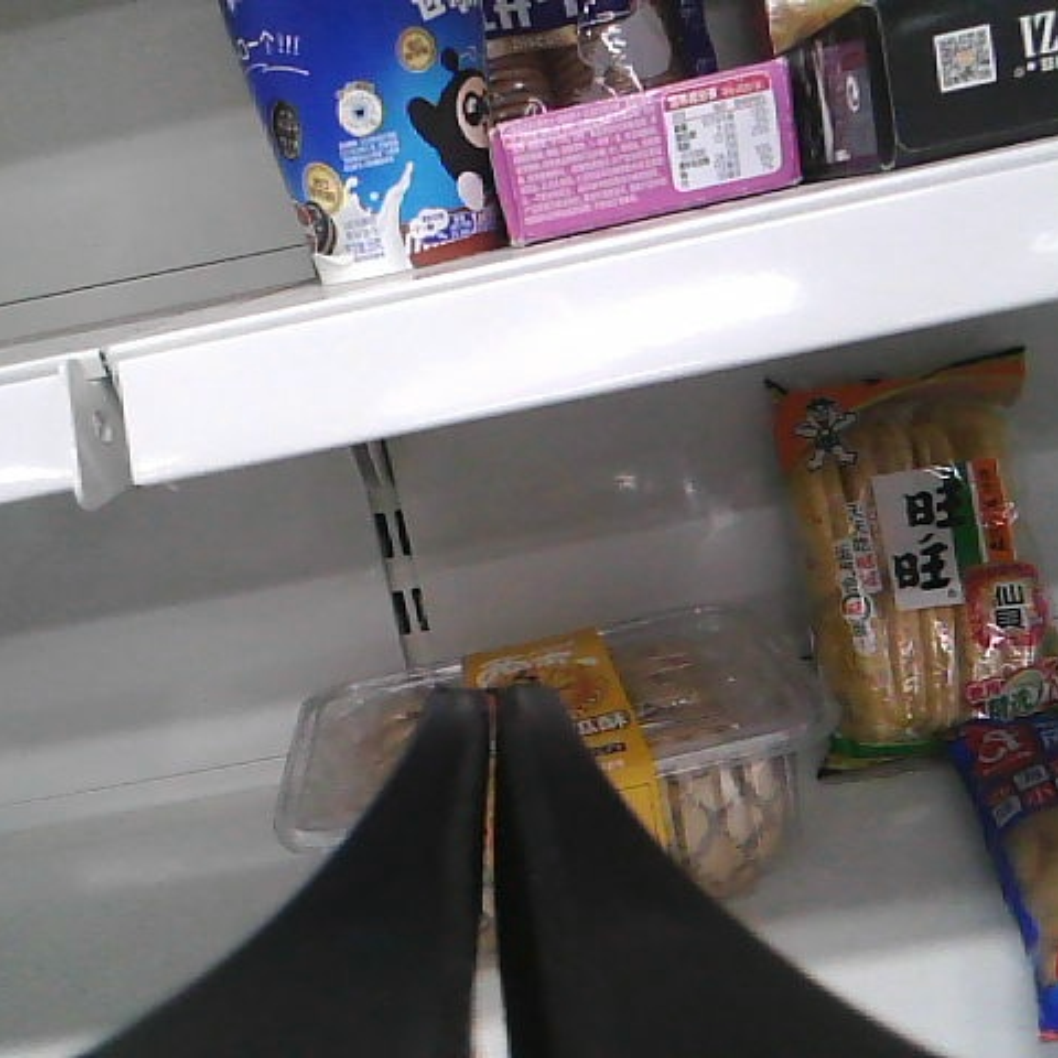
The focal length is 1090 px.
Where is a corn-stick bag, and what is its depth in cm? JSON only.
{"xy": [926, 596], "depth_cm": 55.6}
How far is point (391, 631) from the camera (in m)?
0.66
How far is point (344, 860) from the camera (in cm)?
8.1
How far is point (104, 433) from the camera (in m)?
0.26
